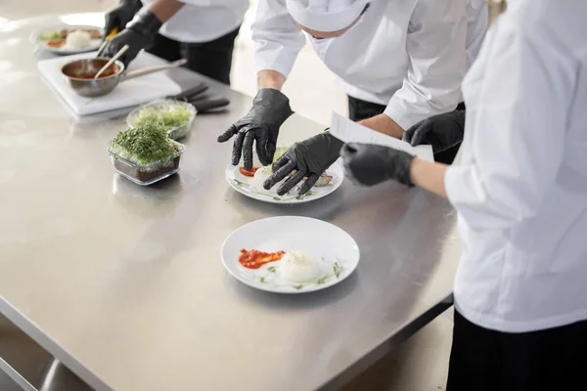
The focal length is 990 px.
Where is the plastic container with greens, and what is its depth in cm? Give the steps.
Pixel: (145, 153)
Edge pixels: (109, 151), (180, 156)
Apparent span = √((180 − 109)² + (156 − 151)²) = 71 px
Actual span ≈ 15.3 cm
Depth = focal length × actual span / apparent span = 990 × 15.3 / 71 = 213.3 cm
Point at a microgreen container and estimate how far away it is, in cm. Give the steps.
Pixel: (147, 169)
Edge pixels: (114, 169), (179, 165)
Apparent span = √((179 − 114)² + (169 − 165)²) = 65 px
Actual span ≈ 13.9 cm
Depth = focal length × actual span / apparent span = 990 × 13.9 / 65 = 211.7 cm
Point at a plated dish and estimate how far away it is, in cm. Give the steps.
Pixel: (290, 254)
Edge pixels: (221, 253), (359, 255)
Apparent span = √((359 − 221)² + (255 − 253)²) = 138 px
Actual span ≈ 26.4 cm
Depth = focal length × actual span / apparent span = 990 × 26.4 / 138 = 189.4 cm
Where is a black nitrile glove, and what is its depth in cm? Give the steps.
Pixel: (258, 128)
Edge pixels: (236, 164), (280, 92)
Apparent span = √((280 − 236)² + (164 − 92)²) = 84 px
Actual span ≈ 18.9 cm
Depth = focal length × actual span / apparent span = 990 × 18.9 / 84 = 222.8 cm
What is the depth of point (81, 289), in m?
1.826
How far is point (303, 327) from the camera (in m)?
1.759
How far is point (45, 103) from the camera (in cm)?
250.8
